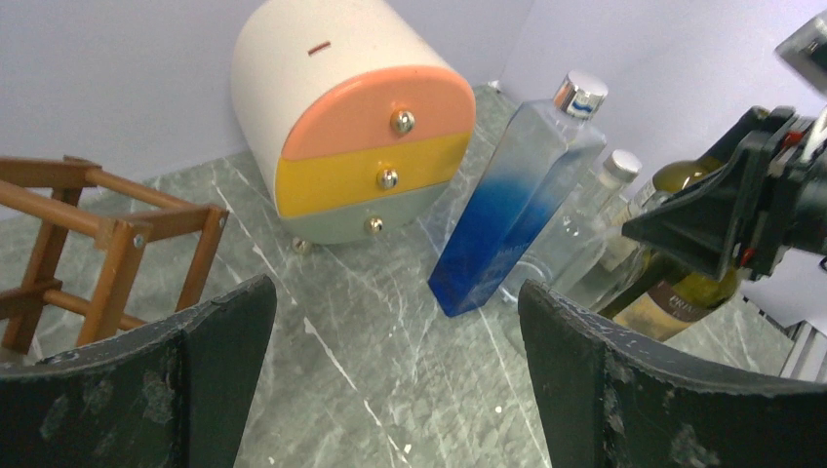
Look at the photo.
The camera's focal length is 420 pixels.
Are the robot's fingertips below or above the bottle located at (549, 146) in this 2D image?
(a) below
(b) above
a
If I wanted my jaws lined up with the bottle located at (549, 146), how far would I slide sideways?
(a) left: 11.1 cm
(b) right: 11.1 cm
b
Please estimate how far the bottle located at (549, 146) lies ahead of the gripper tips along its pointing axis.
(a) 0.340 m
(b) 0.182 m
b
